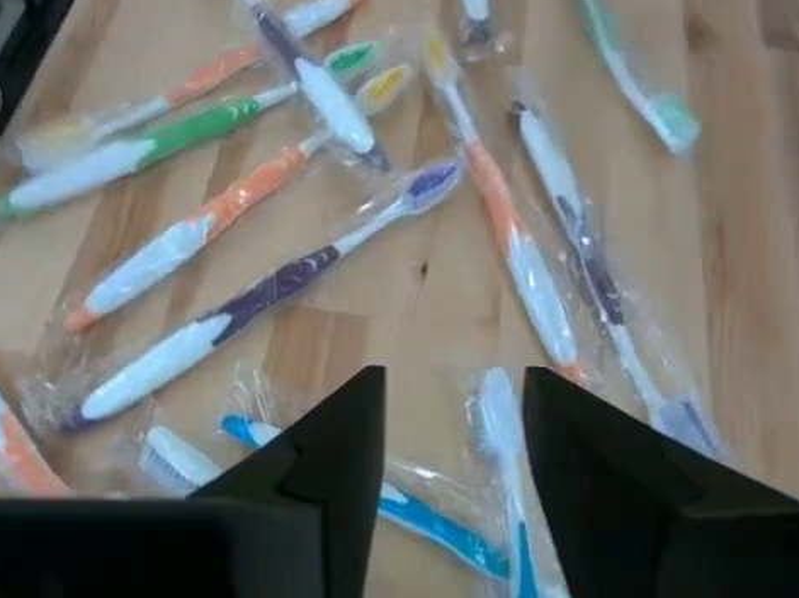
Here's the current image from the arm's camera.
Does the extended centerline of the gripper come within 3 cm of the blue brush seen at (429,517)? No
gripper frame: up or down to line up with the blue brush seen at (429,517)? Down
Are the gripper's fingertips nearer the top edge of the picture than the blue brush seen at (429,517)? Yes
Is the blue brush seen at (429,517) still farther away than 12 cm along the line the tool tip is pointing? No
